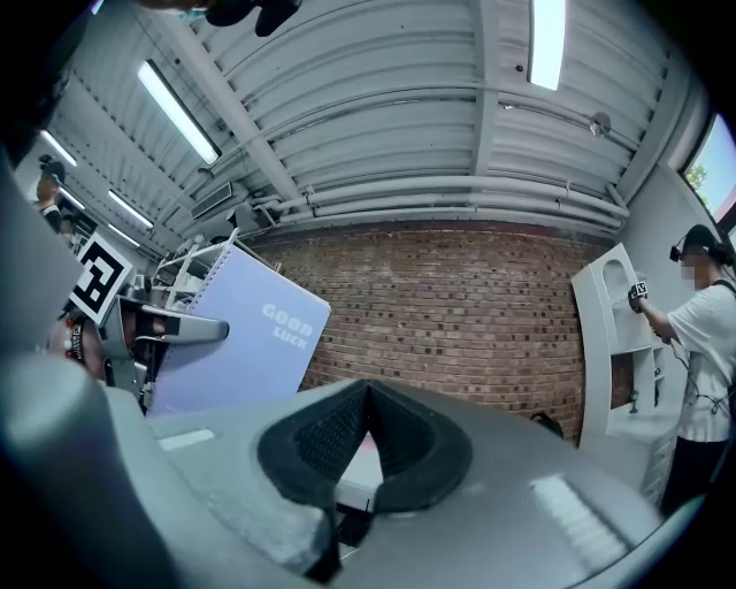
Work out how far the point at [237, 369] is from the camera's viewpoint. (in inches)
7.1 in
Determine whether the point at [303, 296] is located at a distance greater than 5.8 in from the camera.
yes
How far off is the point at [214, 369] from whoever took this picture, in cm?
16.3 cm
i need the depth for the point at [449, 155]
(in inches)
48.3 in
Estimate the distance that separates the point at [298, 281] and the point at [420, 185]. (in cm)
138.8 cm
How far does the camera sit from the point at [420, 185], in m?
1.208 m
